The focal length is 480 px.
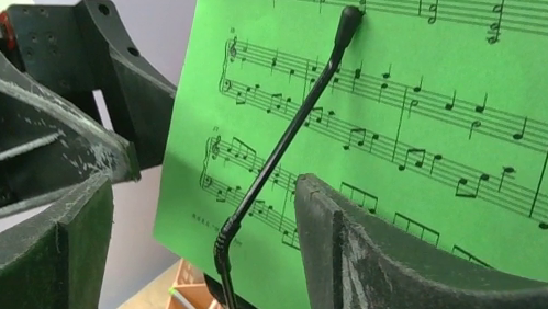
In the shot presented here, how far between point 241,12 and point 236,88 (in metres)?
0.031

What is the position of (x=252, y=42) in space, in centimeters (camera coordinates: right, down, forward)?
(-0.9, -4.5, 19.0)

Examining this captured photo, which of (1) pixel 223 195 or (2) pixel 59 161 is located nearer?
(2) pixel 59 161

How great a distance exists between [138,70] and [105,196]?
113mm

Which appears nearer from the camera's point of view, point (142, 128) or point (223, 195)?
point (223, 195)

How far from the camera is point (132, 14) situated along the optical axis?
72.9 centimetres

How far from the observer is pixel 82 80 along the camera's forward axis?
24.2 cm

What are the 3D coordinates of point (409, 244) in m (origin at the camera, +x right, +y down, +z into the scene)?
(0.025, 0.017, 0.096)

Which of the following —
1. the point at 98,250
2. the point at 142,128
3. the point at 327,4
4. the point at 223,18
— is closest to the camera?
the point at 98,250

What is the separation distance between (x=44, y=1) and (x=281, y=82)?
0.593 metres

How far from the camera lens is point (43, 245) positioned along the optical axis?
0.085m

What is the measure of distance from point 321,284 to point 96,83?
0.592 ft

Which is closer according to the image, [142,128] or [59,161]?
[59,161]

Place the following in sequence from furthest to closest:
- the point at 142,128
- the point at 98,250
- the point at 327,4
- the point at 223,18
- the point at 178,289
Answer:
the point at 178,289, the point at 142,128, the point at 223,18, the point at 327,4, the point at 98,250

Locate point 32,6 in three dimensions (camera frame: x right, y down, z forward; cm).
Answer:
(-12.3, -7.6, 22.6)

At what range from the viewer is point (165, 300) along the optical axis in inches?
32.37

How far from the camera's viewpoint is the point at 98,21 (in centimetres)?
24.0

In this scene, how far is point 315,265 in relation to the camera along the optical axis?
0.409 ft

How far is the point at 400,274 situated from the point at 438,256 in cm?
1.7

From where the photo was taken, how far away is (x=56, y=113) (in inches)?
6.70

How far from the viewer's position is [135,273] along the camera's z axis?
87.2cm

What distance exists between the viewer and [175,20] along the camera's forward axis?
0.779m

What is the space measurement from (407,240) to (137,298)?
82.8 centimetres
